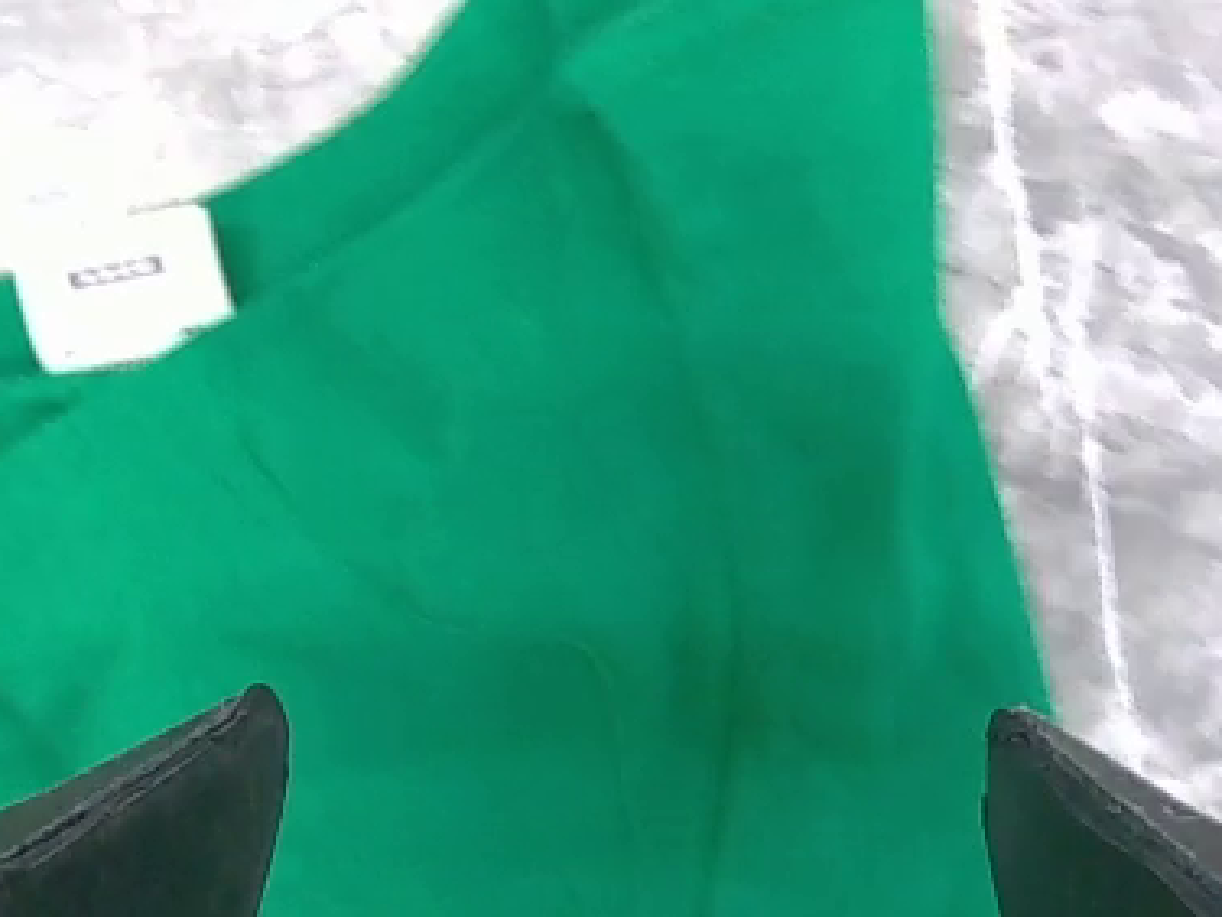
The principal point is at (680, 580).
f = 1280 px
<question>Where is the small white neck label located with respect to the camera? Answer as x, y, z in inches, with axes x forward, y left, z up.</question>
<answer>[8.3, 3.6, 1.9]</answer>
